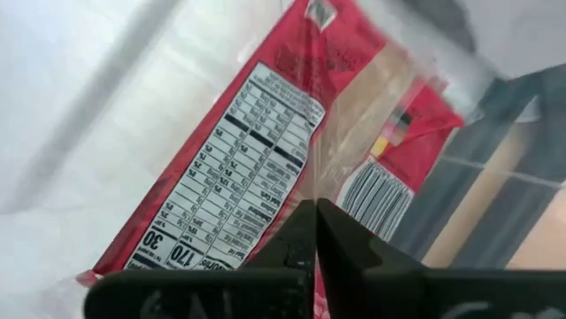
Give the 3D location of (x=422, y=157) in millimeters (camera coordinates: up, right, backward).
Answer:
(3, 92, -190)

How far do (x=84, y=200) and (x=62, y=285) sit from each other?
2.37 inches

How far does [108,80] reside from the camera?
18.3 centimetres

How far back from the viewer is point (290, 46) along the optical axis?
173mm

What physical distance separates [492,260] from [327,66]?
0.599ft

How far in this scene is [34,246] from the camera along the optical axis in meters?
0.19

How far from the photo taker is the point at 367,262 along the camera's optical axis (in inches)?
2.36

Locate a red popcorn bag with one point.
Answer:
[257,168]

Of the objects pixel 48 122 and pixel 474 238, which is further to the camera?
pixel 474 238

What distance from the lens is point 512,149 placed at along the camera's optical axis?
200mm

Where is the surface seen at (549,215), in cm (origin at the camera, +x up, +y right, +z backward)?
(-3.9, 19.3, -20.5)

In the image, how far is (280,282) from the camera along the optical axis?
0.03m

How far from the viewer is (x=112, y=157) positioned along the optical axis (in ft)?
0.61

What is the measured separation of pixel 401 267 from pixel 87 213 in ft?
0.67

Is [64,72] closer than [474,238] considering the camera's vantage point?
Yes

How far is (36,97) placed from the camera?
181mm

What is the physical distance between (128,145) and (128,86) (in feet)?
0.13
